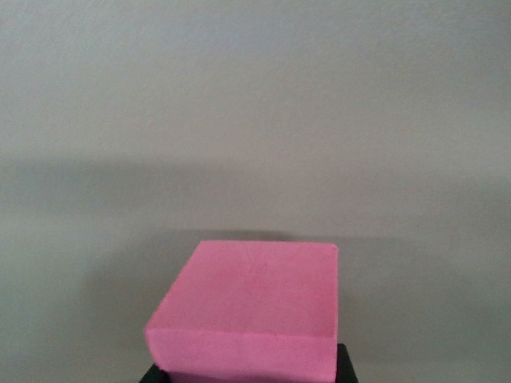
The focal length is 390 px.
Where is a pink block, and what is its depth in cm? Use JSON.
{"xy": [241, 332], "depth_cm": 11.5}
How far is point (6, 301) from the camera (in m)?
0.241
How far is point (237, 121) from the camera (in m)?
0.199
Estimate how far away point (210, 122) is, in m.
0.199
